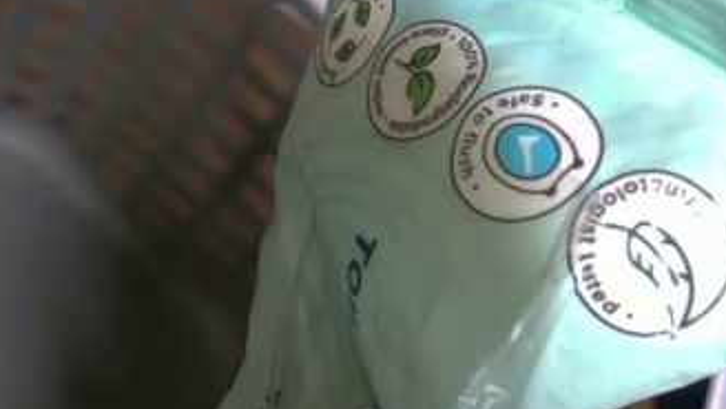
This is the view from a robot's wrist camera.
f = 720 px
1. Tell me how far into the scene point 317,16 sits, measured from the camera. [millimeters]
283
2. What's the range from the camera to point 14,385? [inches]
13.9
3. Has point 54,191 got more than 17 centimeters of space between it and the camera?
Yes
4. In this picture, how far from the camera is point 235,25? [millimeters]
302
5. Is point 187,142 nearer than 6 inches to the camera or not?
No
